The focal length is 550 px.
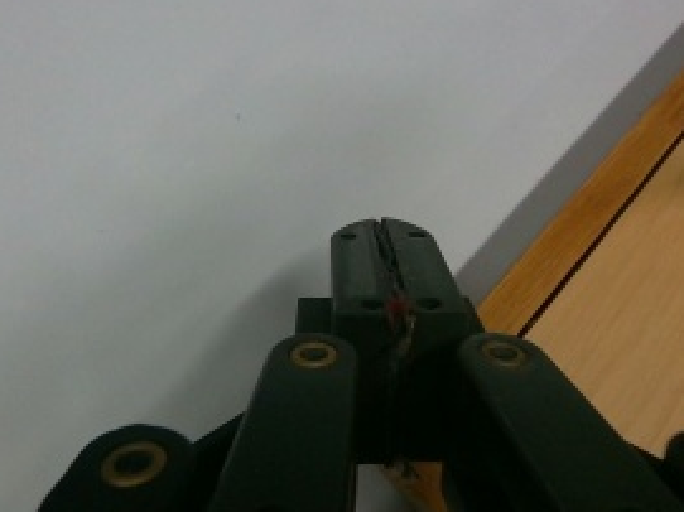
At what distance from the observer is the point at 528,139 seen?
14.3 cm

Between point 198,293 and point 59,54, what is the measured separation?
0.084m

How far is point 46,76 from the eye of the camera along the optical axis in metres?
0.147

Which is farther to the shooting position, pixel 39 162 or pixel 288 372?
pixel 39 162

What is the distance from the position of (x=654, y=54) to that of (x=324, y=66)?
94 mm

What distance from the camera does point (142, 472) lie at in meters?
0.056

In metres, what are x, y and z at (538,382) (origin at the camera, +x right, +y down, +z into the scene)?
(0.023, 0.015, 0.066)

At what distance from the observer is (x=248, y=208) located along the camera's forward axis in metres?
0.133

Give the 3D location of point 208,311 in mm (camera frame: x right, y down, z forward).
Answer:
(-30, 12, 123)

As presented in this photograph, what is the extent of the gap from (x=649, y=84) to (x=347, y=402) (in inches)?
5.46

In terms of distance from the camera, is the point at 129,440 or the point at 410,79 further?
the point at 410,79

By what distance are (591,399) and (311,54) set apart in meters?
0.112

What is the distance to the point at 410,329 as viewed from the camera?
78 mm

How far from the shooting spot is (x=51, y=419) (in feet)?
0.369

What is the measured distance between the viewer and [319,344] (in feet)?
0.244

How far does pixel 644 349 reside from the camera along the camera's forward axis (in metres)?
0.120

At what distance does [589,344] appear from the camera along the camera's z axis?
4.70 inches

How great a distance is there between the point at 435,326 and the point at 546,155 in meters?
0.083

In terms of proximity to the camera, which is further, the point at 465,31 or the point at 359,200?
the point at 465,31

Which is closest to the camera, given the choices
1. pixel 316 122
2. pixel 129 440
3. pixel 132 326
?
pixel 129 440

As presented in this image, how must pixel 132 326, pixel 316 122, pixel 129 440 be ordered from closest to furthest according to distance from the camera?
pixel 129 440 → pixel 132 326 → pixel 316 122

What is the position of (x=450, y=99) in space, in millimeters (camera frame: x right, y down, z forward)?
(29, -42, 148)

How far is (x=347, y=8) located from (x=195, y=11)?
44 millimetres
